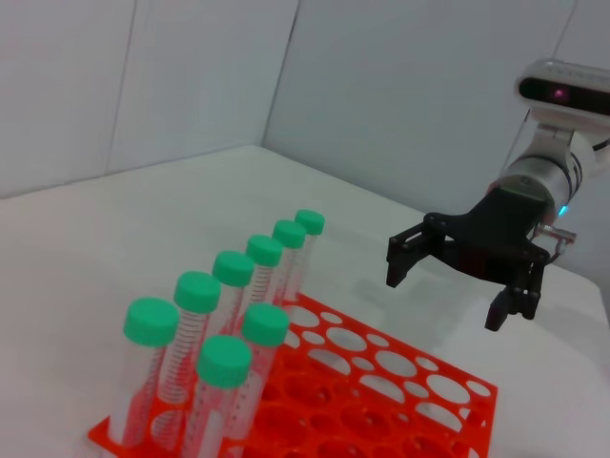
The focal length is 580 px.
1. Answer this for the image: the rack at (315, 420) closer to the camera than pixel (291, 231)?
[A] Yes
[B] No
A
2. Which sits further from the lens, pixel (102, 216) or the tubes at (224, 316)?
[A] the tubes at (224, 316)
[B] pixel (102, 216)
B
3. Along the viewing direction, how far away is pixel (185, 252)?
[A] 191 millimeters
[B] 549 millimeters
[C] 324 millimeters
B
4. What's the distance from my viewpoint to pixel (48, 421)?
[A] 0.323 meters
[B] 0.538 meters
A
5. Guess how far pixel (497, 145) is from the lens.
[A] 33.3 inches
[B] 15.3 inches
A
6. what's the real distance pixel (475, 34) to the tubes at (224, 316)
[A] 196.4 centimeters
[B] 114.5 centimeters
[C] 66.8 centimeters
C
